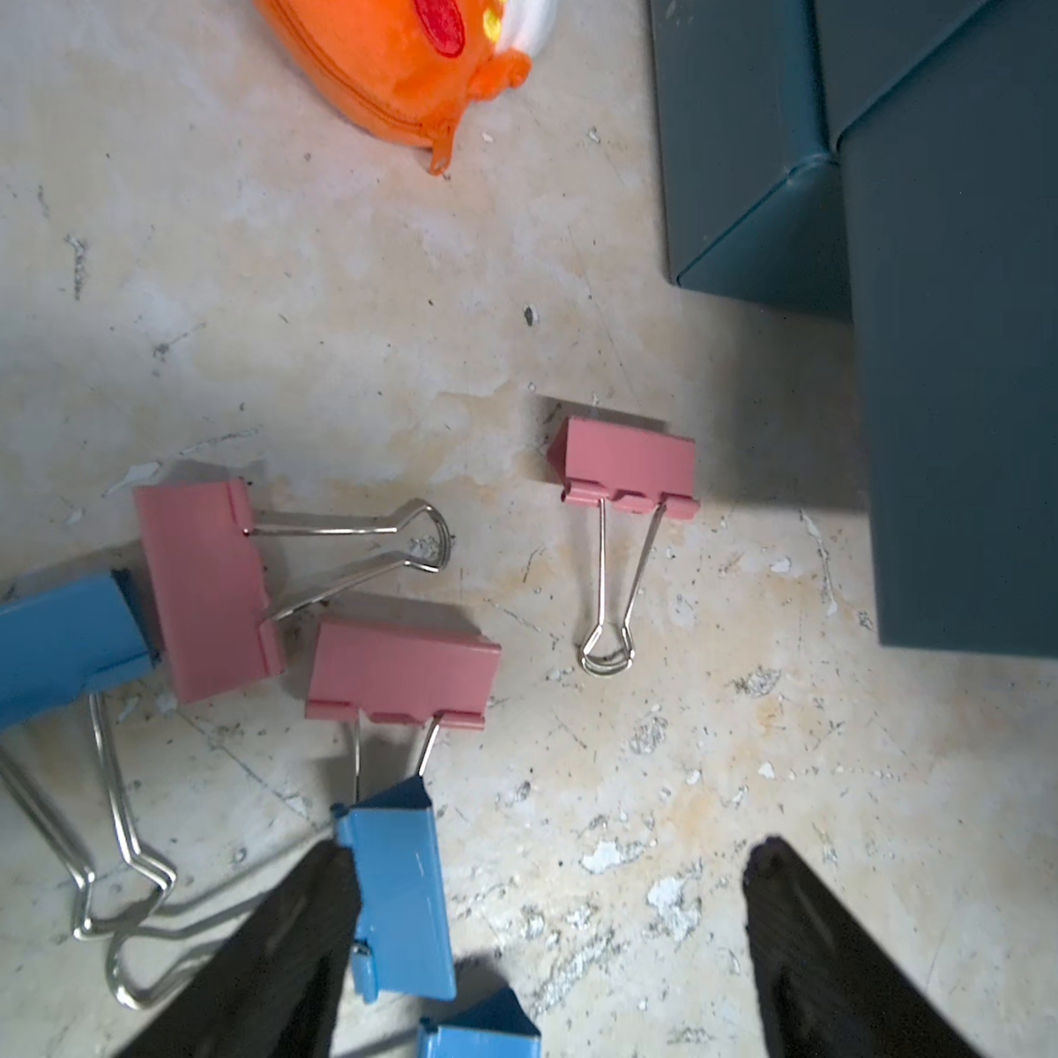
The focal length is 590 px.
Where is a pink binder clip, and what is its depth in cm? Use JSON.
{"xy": [220, 619], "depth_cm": 15.0}
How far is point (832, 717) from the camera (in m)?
0.25
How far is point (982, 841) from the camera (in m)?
0.27
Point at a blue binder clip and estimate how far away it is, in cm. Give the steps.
Location: (491, 1026)
Opposite edges: (420, 1022), (532, 1022)
Apparent size = 532 - 420 = 112 px
True size: about 3.1 cm
Distance = focal length * true size / apparent size = 590 * 3.1 / 112 = 16.3 cm
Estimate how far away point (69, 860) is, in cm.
14.3
